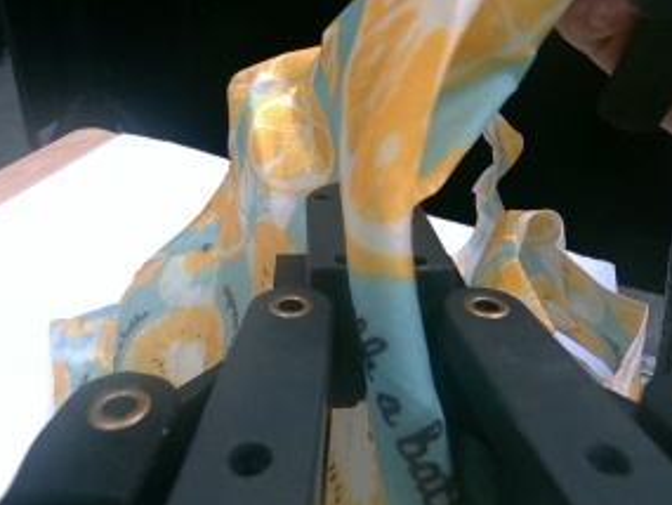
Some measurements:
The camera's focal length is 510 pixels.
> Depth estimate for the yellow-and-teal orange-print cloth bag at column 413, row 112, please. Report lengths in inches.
2.9 inches
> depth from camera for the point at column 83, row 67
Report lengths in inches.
53.9 inches
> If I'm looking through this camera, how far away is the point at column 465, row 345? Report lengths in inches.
2.8 inches
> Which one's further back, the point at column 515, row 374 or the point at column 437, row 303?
the point at column 437, row 303
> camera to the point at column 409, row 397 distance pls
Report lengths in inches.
3.0 inches
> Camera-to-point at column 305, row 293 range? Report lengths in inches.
3.2 inches
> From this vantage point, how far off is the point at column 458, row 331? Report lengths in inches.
2.9 inches
